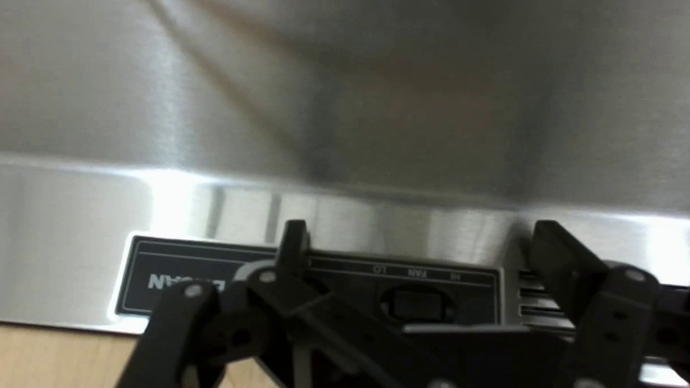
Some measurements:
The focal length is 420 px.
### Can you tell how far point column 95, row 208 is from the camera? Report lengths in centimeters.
16.8

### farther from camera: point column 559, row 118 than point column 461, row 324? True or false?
False.

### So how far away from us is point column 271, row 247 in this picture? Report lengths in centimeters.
16.5

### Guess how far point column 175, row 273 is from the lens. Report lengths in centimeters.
16.1

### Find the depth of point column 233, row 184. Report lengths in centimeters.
17.2

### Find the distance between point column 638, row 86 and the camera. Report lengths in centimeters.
11.7

